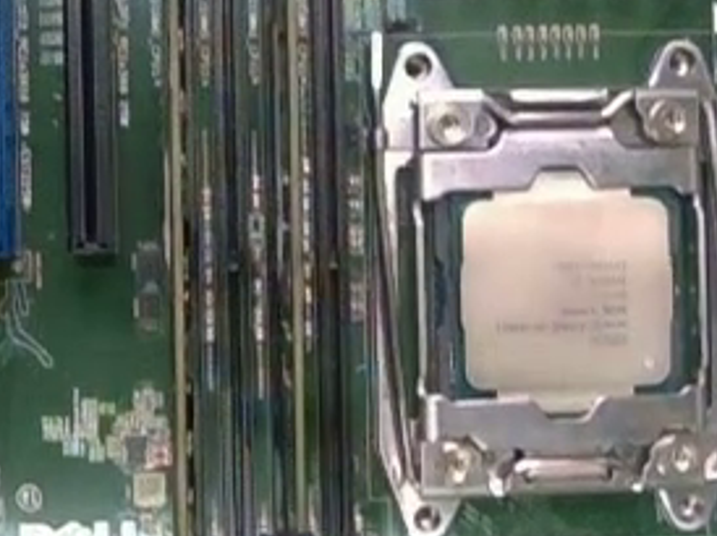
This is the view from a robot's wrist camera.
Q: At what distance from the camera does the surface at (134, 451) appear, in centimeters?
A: about 21.5 cm
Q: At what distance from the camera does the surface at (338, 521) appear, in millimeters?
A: about 220 mm
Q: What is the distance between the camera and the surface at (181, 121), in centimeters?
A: about 20.6 cm
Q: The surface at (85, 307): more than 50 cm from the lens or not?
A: no
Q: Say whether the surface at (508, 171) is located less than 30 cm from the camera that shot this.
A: yes
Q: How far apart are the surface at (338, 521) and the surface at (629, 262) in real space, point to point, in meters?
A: about 0.080 m
